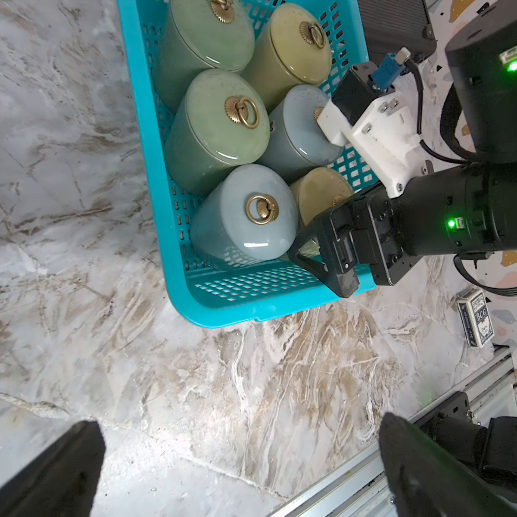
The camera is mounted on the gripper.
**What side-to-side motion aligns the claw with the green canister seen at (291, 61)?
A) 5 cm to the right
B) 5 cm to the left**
A) 5 cm to the right

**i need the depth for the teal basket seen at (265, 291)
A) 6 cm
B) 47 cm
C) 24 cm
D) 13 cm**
C) 24 cm

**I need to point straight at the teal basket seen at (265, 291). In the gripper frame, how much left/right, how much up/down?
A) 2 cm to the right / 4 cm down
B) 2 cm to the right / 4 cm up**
A) 2 cm to the right / 4 cm down

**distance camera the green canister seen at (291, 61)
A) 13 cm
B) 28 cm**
B) 28 cm

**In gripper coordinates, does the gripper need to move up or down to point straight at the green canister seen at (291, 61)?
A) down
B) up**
B) up

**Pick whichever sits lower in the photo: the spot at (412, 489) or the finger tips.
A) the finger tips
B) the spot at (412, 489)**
B) the spot at (412, 489)

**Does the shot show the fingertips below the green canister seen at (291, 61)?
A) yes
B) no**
A) yes

